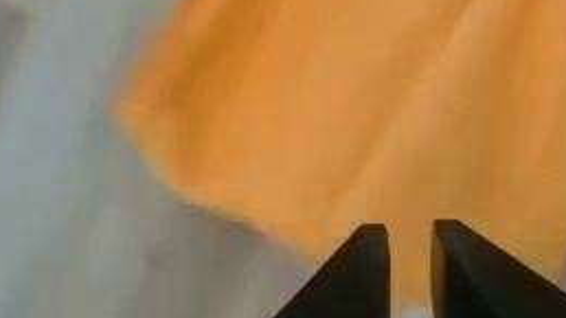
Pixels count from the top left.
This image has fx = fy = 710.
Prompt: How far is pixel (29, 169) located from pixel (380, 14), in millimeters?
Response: around 138 mm

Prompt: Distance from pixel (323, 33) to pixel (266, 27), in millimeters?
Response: around 18 mm

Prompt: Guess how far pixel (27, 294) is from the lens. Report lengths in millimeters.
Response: around 244 mm

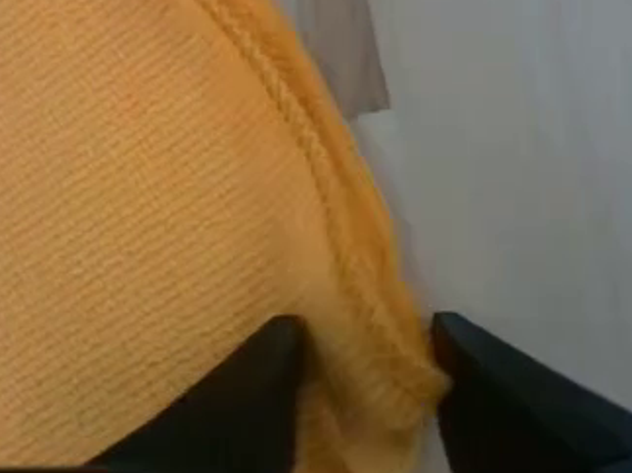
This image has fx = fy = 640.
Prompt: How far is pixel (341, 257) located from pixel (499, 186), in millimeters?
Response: around 31 mm

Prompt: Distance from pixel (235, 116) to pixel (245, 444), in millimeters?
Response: around 65 mm

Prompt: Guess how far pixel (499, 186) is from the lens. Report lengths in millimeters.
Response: around 112 mm

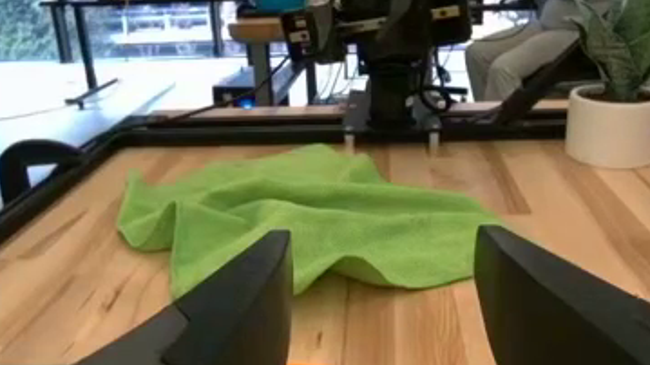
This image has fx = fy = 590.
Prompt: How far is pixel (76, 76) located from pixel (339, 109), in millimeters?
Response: around 4130 mm

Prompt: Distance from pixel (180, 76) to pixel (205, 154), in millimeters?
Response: around 3532 mm

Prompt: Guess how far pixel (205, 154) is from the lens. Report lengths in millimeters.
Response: around 747 mm

